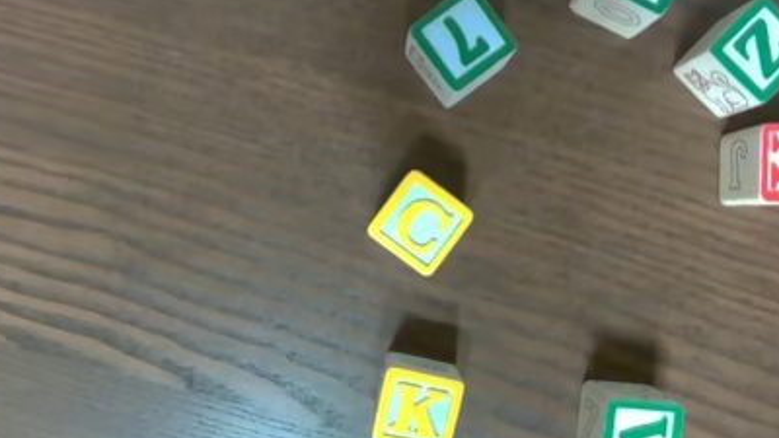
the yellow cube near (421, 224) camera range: 0.235 m
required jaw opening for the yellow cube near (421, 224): 0.030 m
